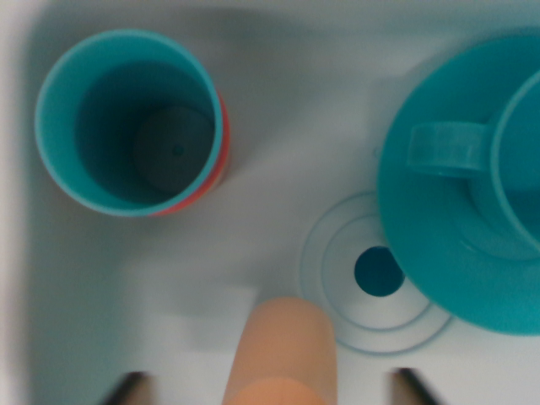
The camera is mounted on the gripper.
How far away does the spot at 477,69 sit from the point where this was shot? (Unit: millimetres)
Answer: 174 mm
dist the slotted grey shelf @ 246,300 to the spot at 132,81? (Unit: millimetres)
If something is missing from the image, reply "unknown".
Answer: unknown
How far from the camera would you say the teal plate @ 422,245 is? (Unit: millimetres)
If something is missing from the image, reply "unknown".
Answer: 176 mm
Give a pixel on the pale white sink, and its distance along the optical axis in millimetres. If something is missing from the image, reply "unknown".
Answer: 278,110, 182 mm
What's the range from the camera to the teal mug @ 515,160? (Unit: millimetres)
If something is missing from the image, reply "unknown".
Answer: 178 mm
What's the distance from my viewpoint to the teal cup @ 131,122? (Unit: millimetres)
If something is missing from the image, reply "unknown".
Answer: 159 mm
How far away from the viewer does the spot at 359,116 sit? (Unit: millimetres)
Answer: 183 mm
